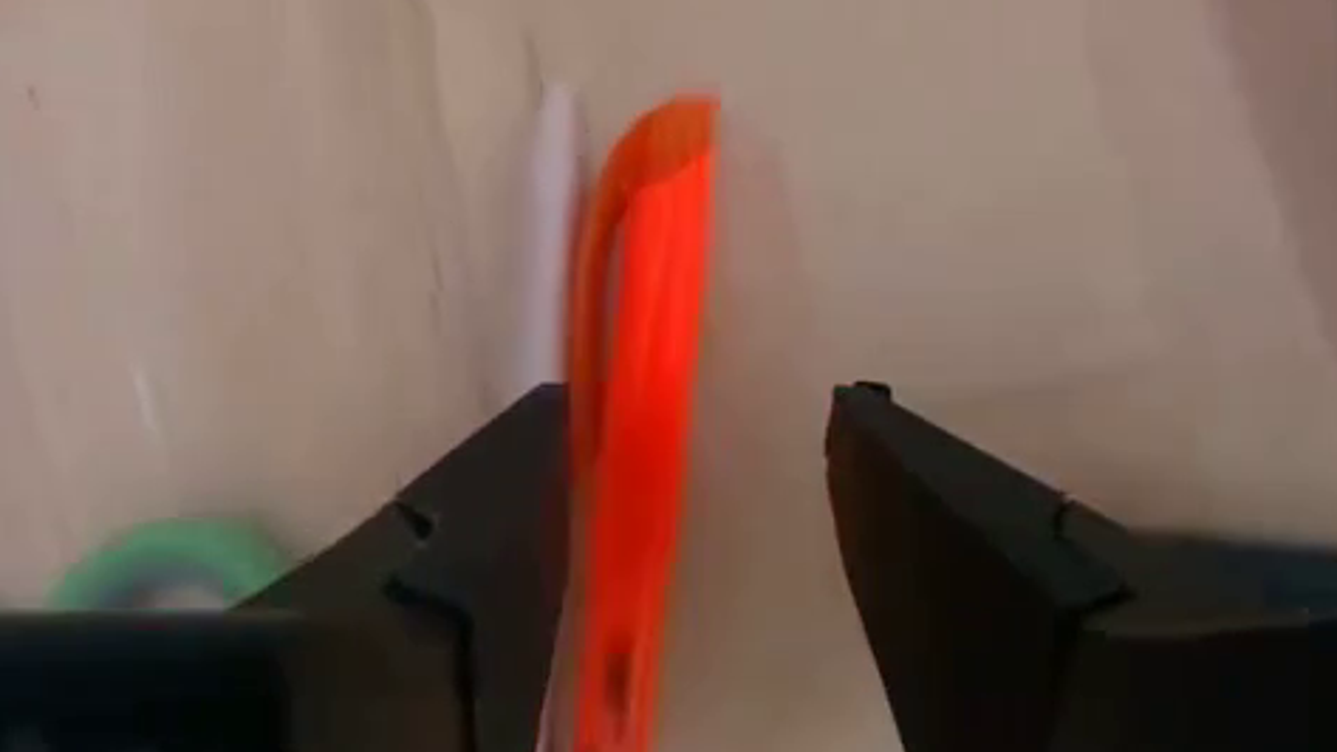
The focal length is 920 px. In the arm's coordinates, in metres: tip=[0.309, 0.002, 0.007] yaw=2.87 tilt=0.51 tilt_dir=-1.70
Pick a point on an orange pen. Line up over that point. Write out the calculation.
Orange pen: pixel (637, 428)
Going straight down, the gripper lands at: (709, 419)
Error right in the image ≈ -0.010 m
Error up in the image ≈ -0.001 m
Image right, in the arm's axes = (cos(yaw), sin(yaw)) = (cos(2.87), sin(2.87)) = (-0.963, 0.268)
Image up, in the arm's axes = (-sin(yaw), cos(yaw)) = (-0.268, -0.963)
Move = error right * image right + error up * image up = -0.010 * (-0.963, 0.268) + (-0.001) * (-0.268, -0.963) = (0.010, -0.002) m
Goal = tip + move = (0.309, 0.002) + (0.010, -0.002) = (0.319, 0.000) m
Length of the move = sqrt(0.010^2 + (-0.002)^2) = 0.010 m
Lined up before the move (within 0.02 m)? 0.010 < 0.02, so yes
